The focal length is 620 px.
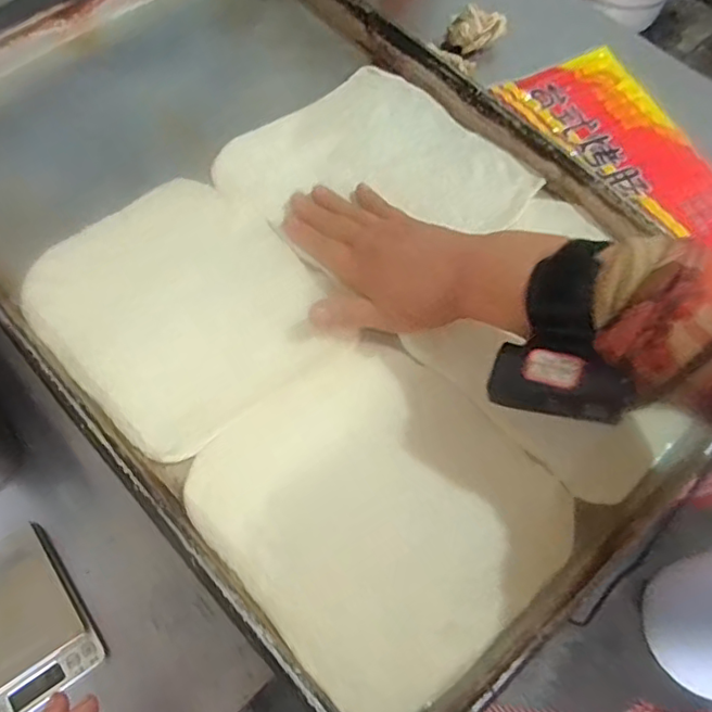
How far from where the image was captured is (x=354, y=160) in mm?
512

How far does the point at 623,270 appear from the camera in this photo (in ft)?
1.126

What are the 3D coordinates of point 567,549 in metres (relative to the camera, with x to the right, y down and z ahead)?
(0.128, 0.120, 0.395)

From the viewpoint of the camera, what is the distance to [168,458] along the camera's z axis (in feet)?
1.267

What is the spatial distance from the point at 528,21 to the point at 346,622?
31.09 inches

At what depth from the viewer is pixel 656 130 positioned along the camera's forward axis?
0.721m

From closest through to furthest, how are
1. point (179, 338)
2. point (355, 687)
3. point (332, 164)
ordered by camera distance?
point (355, 687), point (179, 338), point (332, 164)

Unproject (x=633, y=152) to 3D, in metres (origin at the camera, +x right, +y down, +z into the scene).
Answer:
(0.296, -0.219, 0.718)

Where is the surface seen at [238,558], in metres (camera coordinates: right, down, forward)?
(-0.072, 0.122, 0.365)

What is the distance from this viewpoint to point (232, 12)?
0.569m

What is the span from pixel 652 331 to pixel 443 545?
0.170m

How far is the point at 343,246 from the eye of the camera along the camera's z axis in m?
0.443

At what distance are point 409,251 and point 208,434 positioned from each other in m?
0.180

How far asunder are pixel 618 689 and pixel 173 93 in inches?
46.33

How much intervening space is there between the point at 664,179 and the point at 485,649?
0.555m

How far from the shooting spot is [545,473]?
41.5cm

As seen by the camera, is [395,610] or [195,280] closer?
[395,610]

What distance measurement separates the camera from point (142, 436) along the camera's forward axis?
38.9 centimetres

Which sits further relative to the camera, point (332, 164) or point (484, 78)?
point (484, 78)

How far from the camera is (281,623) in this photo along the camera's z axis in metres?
0.354

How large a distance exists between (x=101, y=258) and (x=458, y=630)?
35.0 cm

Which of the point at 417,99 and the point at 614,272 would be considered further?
the point at 417,99

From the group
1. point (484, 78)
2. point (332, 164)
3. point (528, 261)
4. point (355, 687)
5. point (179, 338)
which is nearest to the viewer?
point (355, 687)
